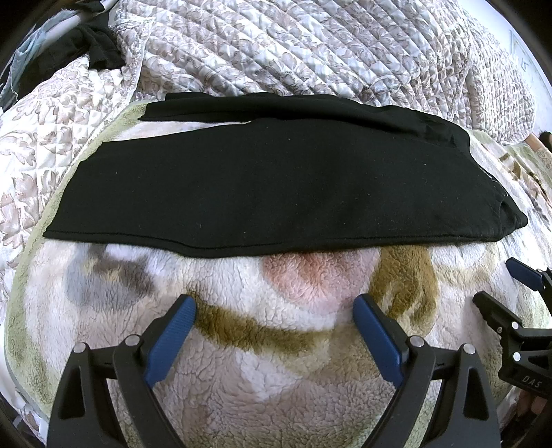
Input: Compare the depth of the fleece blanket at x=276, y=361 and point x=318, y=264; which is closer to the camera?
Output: fleece blanket at x=276, y=361
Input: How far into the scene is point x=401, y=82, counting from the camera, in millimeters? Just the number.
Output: 298
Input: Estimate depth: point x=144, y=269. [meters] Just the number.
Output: 0.112
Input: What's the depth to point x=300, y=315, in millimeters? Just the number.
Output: 105
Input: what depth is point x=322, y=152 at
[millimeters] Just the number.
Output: 177
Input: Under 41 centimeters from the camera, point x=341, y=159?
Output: Yes.
